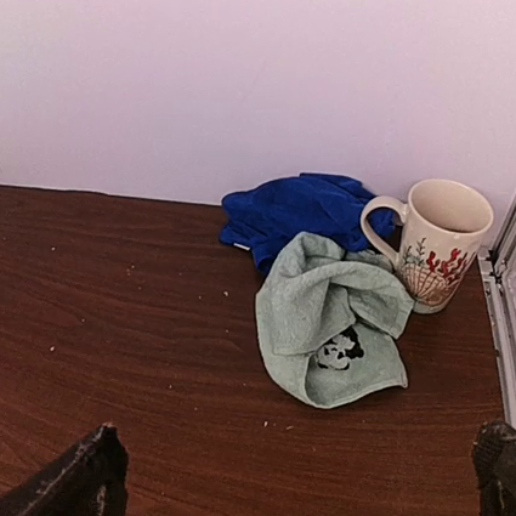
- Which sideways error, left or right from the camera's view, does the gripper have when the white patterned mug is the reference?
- left
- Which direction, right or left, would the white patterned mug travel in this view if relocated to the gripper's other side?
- left
